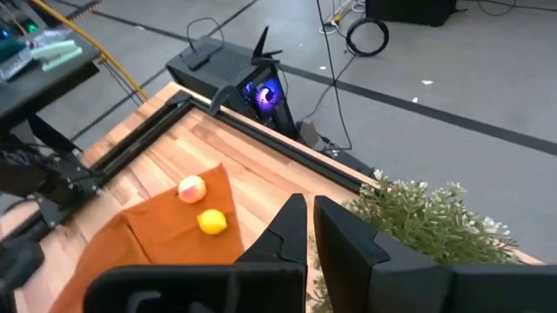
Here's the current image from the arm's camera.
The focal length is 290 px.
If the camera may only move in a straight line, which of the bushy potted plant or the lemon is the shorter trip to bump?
the bushy potted plant
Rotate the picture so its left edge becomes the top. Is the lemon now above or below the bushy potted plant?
above
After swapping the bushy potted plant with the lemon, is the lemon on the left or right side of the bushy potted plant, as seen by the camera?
right
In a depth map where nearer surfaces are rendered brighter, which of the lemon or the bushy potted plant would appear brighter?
the bushy potted plant
